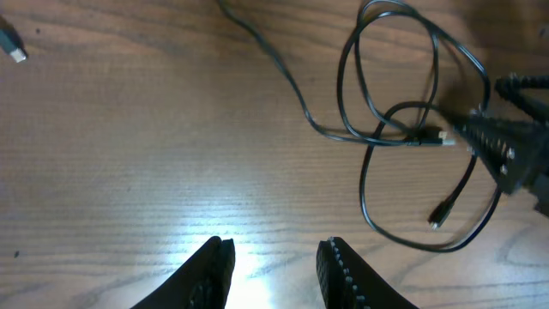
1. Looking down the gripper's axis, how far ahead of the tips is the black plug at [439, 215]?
16.6 centimetres.
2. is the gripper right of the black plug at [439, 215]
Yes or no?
No.
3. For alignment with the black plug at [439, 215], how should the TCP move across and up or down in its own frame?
Right 17.4 centimetres, down 11.5 centimetres.
